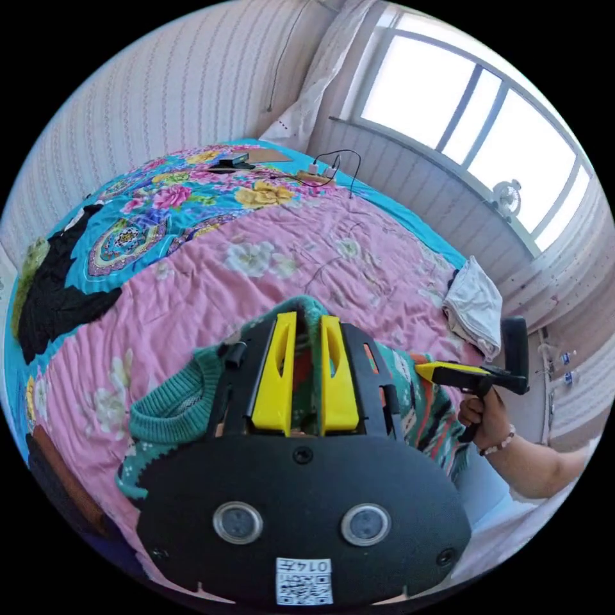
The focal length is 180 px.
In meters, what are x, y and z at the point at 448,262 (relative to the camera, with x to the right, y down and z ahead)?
(0.623, -0.231, 0.658)

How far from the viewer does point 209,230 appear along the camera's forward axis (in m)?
0.405

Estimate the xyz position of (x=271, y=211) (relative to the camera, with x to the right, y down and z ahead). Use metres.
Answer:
(-0.121, -0.320, 0.505)

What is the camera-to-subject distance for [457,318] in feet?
1.458

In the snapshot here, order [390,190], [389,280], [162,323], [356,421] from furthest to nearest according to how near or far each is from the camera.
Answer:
[390,190] > [389,280] > [162,323] > [356,421]

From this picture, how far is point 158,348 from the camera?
236mm

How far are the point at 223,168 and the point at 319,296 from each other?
816mm

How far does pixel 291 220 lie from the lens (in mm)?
500

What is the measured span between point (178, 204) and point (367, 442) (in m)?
0.727

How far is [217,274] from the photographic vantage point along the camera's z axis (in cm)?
33.3

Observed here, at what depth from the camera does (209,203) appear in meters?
0.469

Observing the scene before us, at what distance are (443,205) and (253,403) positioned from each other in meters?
1.618

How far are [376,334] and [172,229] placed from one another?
59.3cm

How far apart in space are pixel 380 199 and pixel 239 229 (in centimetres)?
75.7

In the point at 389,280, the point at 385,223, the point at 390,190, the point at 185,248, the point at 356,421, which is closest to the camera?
the point at 356,421

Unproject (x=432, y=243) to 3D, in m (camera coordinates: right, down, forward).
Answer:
(0.581, -0.336, 0.710)

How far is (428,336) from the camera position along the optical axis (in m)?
0.398

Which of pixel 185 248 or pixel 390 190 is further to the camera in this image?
pixel 390 190

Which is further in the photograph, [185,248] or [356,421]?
[185,248]

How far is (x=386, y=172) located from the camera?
1104 millimetres

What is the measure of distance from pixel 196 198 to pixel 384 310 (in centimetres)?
69.5

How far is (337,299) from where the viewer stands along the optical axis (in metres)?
0.387

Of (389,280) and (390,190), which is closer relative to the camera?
(389,280)
